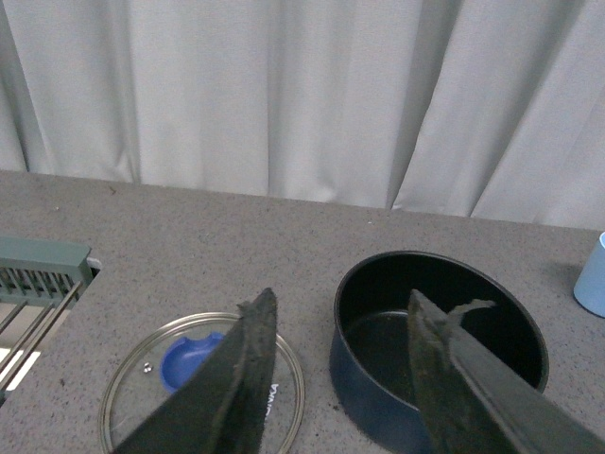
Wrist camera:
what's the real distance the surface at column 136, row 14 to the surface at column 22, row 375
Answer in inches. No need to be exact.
17 inches
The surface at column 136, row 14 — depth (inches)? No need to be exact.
18 inches
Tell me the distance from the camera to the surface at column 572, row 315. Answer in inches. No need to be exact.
18 inches
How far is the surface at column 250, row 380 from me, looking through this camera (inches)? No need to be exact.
3 inches
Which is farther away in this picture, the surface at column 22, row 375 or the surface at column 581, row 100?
the surface at column 581, row 100
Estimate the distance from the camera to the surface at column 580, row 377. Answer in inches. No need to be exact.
15 inches
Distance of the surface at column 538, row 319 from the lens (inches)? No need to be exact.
17 inches
